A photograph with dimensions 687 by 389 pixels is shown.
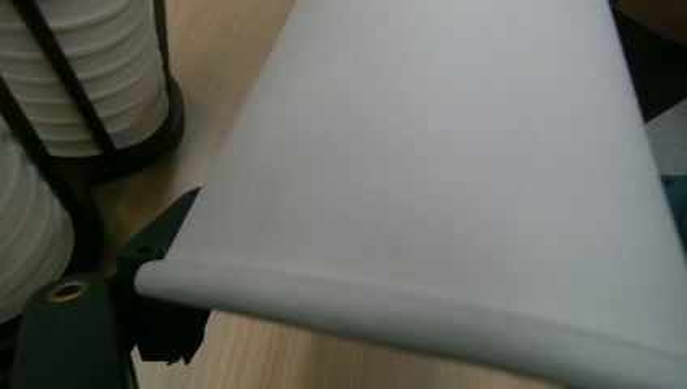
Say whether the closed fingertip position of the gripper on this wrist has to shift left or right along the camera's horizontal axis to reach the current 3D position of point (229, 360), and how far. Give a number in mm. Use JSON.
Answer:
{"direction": "left", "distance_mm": 69}

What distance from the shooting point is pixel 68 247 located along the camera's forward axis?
170 mm

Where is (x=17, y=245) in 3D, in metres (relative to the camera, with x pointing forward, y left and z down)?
(0.136, 0.127, 0.020)

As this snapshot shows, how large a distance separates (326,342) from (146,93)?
17.4 cm

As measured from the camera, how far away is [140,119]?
0.202 meters

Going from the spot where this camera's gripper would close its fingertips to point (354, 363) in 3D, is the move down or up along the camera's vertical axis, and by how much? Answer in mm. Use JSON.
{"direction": "down", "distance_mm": 93}

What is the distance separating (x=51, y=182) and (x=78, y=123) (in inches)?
1.45

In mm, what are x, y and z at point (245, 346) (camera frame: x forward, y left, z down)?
(186, 52, 80)

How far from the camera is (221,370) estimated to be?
0.177 meters

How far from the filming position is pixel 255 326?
192 mm

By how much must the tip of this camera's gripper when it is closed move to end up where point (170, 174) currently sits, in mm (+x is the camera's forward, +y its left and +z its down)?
(112, 120, -15)

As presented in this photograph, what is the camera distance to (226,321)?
18.9 centimetres

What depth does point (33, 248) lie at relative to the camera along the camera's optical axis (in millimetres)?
145

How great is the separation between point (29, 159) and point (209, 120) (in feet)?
0.394

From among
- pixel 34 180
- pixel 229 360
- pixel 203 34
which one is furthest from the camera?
pixel 203 34

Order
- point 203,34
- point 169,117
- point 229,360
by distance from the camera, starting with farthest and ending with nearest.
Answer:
point 203,34 > point 169,117 > point 229,360

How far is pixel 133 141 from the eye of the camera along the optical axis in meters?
0.209

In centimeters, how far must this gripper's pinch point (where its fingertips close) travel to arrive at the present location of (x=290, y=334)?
11.9

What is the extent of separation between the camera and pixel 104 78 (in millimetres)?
167

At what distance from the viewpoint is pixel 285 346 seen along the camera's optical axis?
0.191 metres

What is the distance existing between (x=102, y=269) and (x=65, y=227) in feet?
0.097

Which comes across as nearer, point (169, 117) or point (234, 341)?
point (234, 341)

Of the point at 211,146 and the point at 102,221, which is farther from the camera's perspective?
the point at 211,146

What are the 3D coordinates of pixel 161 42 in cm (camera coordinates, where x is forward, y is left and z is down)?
(21.0, 11.0, -9.1)

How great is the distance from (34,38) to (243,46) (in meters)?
0.182

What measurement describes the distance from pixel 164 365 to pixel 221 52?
0.768 feet

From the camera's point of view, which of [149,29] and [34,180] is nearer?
[34,180]
